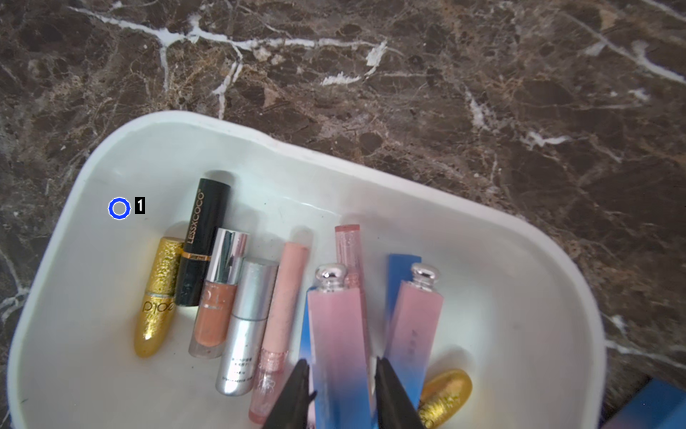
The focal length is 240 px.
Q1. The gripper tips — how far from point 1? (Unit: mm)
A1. ~141 mm

